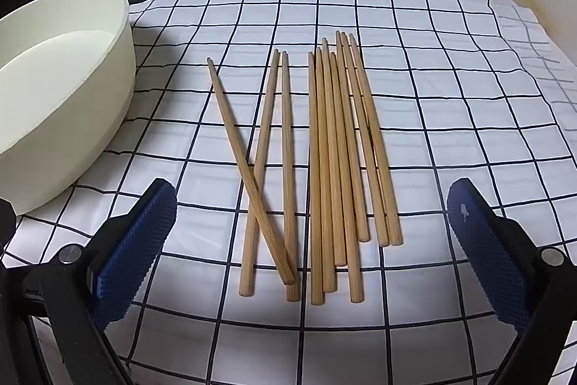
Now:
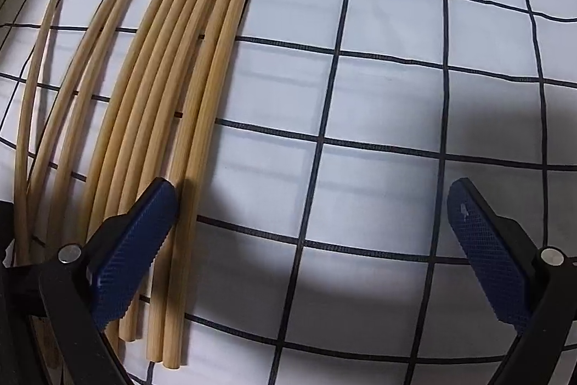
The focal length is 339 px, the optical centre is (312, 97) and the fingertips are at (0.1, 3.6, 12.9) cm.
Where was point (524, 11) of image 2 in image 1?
[490, 71]
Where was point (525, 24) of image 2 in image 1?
[493, 76]
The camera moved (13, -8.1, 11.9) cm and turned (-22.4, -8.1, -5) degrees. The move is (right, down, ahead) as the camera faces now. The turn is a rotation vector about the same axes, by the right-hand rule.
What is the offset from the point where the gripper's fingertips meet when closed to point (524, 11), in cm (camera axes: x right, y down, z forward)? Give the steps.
Match in image 1: (490, 71)
Lens distortion: too large to triangulate
Depth by eye ≈ 14.2 cm
Right of the camera ≈ 10.7 cm
Down from the camera ≈ -4.3 cm
Offset = (right, down, depth) − fingertips = (10.7, -4.3, 14.2) − (0.1, 3.6, 12.9) = (10.6, -7.9, 1.3) cm
Would the fingertips close on that exact spot? no
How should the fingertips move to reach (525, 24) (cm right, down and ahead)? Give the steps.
Match in image 1: (493, 76)
Lens distortion: too large to triangulate
Depth by eye ≈ 13.9 cm
Right of the camera ≈ 10.4 cm
Down from the camera ≈ -3.6 cm
Offset = (right, down, depth) − fingertips = (10.4, -3.6, 13.9) − (0.1, 3.6, 12.9) = (10.3, -7.2, 1.0) cm
Would the fingertips close on that exact spot? no
